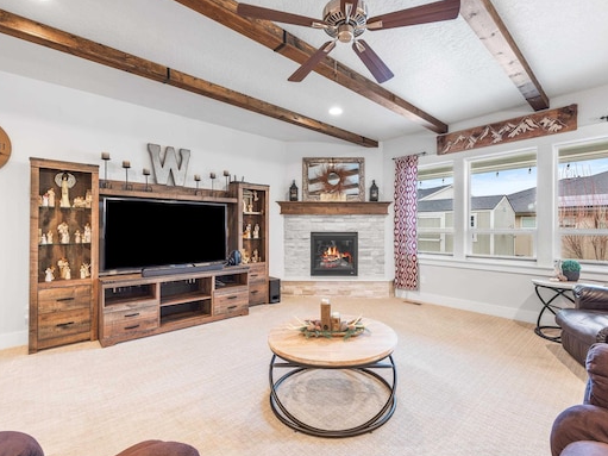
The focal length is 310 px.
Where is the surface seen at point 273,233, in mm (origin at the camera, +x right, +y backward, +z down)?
(-489, -5301, 102)

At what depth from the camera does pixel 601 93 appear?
318cm

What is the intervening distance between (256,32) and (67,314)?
3136 mm

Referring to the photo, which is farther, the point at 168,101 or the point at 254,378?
the point at 168,101

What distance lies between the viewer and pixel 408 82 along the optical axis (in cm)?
320

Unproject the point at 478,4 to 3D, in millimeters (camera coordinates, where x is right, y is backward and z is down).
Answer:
(1123, -1918, -1426)

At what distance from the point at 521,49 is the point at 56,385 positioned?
4.60 m

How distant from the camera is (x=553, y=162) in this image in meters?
3.57

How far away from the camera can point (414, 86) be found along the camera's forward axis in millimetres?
3277

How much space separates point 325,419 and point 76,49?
3.31m

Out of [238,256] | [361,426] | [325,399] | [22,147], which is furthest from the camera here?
[238,256]

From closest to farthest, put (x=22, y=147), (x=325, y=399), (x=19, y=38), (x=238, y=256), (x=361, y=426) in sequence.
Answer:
(x=361, y=426)
(x=325, y=399)
(x=19, y=38)
(x=22, y=147)
(x=238, y=256)

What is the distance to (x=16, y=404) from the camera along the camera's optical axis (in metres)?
2.25

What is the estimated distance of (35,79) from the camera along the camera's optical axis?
3390 mm

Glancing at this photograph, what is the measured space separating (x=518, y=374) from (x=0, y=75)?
5.39m

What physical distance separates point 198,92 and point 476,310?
4.42 m

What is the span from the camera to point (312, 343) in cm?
204

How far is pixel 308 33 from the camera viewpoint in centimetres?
246

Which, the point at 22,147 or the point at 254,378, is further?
the point at 22,147

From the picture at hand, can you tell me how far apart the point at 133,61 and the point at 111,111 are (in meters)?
1.20

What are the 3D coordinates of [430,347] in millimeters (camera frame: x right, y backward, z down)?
(1262, -3017, 1180)

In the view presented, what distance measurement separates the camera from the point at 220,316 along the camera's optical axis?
4.05 metres

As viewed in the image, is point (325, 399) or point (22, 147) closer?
point (325, 399)
